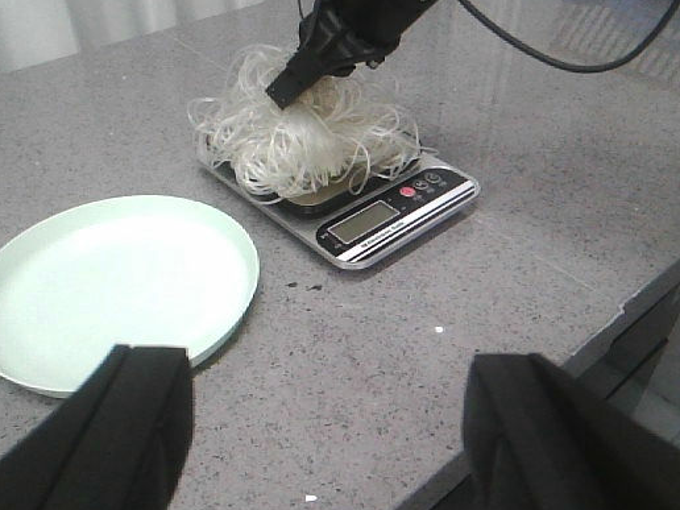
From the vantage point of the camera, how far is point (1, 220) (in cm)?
50.6

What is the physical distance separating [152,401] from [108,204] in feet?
1.387

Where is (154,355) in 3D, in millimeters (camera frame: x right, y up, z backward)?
(-30, -16, -105)

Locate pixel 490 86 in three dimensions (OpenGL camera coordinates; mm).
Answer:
(158, 177, -677)

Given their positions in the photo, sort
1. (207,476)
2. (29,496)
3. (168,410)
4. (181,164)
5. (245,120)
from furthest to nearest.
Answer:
(181,164) > (245,120) > (207,476) > (168,410) > (29,496)

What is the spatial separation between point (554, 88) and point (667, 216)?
0.735 ft

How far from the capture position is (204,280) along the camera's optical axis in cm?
44.2

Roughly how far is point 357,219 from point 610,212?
203 millimetres

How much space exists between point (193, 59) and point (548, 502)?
0.728 metres

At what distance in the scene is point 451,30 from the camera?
0.793 meters

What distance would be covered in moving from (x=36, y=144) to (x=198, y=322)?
0.301 m

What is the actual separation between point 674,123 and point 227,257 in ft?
1.456

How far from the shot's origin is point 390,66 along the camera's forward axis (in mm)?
718

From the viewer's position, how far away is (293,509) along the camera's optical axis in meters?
0.324

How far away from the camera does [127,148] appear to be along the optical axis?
58.8 cm

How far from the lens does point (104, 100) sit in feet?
2.167

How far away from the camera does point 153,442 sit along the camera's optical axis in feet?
0.289

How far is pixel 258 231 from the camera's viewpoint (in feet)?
1.605

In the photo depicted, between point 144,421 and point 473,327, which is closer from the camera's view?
point 144,421

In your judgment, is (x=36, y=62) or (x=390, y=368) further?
(x=36, y=62)

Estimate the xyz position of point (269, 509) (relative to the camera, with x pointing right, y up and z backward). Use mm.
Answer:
(-35, -126, -324)

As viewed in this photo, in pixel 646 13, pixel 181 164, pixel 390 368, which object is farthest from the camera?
pixel 646 13

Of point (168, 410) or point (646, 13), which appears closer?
point (168, 410)
